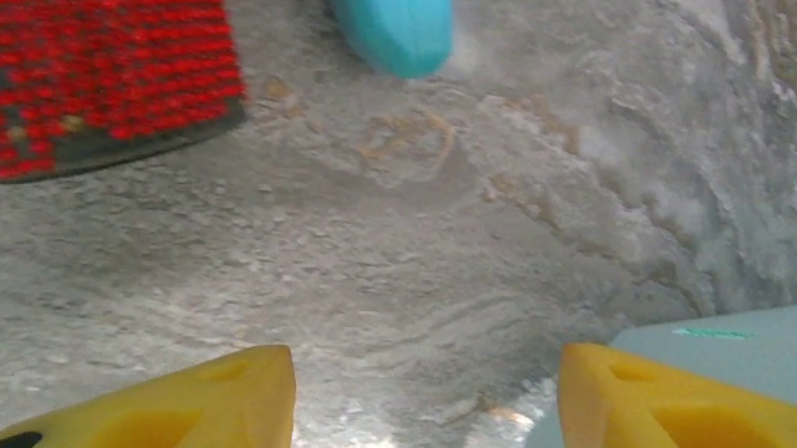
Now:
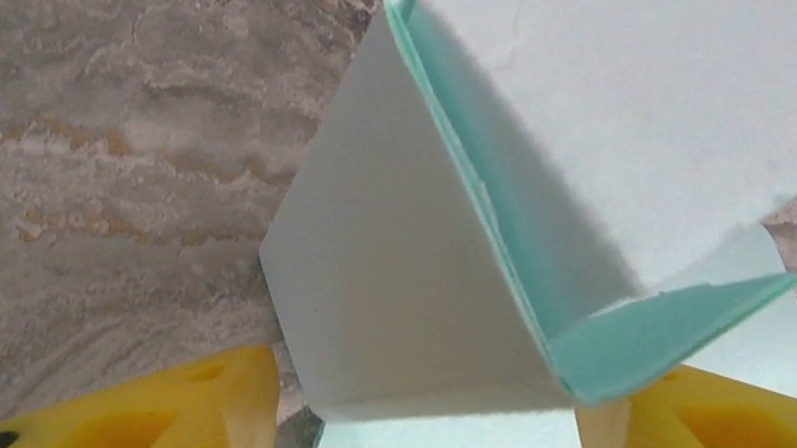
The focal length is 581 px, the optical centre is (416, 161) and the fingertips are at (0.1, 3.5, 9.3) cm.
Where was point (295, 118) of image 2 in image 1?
[692, 174]
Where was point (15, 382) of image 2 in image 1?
[434, 314]
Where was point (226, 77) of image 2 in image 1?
[663, 115]
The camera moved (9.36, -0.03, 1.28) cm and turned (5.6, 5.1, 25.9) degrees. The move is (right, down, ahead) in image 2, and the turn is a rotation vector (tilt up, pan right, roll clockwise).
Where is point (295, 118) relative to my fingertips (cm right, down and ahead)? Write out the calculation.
Match in image 1: (692, 174)
Lens distortion: small
With the camera's turn undone = (692, 174) rotated by (-5.6, -5.1, -25.9) degrees = (623, 121)
Parallax in x = 623 − 295 = 328 px
Pixels from centre = 623 − 416 = 207 px
Depth = (focal length × move right − pixels from centre × move ahead) / parallax = (581 × 9.36 − 207 × 1.28) / 328 = (5438.16 − 264.96) / 328 = 5173.2 / 328 = 15.8 cm
Right of the camera = (x − centre x) × depth / focal length = (295 − 416) × 15.8 / 581 = -3.3 cm
Down from the camera = (y − centre y) × depth / focal length = (118 − 161) × 15.8 / 581 = -1.2 cm
Offset = (right, down, depth) − fingertips = (-3.3, -1.2, 15.8) − (0.1, 3.5, 9.3) = (-3.4, -4.7, 6.5) cm
Between the fingers? no
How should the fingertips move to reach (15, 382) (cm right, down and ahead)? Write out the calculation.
Match in image 1: (434, 314)
Lens distortion: small
With the camera's turn undone = (434, 314) rotated by (-5.6, -5.1, -25.9) degrees = (463, 361)
Parallax in x = 463 − 15 = 448 px
Pixels from centre = 463 − 416 = 47 px
Depth = (focal length × move right − pixels from centre × move ahead) / parallax = (581 × 9.36 − 47 × 1.28) / 448 = (5438.16 − 60.16) / 448 = 5378 / 448 = 12.0 cm
Right of the camera = (x − centre x) × depth / focal length = (15 − 416) × 12.0 / 581 = -8.3 cm
Down from the camera = (y − centre y) × depth / focal length = (382 − 161) × 12.0 / 581 = 4.6 cm
Offset = (right, down, depth) − fingertips = (-8.3, 4.6, 12.0) − (0.1, 3.5, 9.3) = (-8.4, 1.1, 2.7) cm
Between the fingers? no
